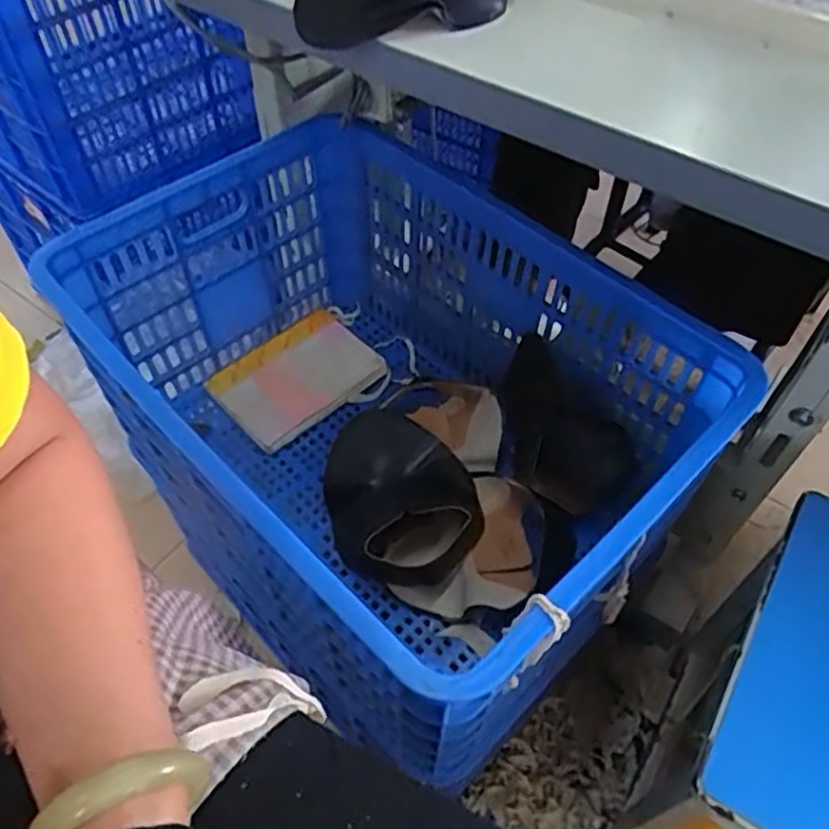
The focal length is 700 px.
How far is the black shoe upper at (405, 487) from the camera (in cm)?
81.4
